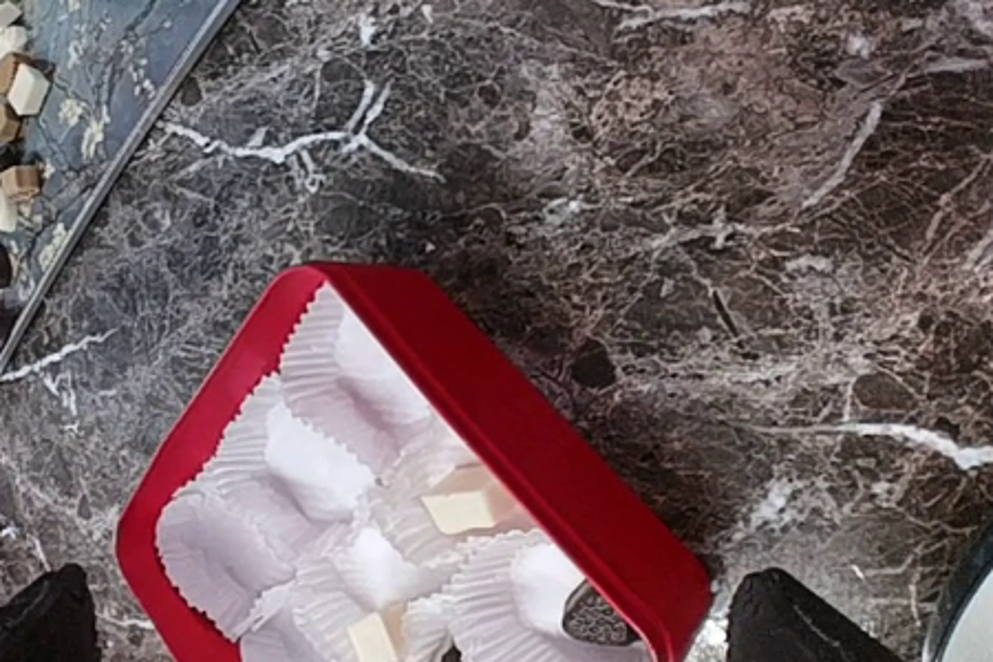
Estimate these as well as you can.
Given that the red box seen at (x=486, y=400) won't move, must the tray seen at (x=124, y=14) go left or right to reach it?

right

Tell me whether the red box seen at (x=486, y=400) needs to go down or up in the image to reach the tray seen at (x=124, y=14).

up

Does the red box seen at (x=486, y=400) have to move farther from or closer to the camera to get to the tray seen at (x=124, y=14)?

farther

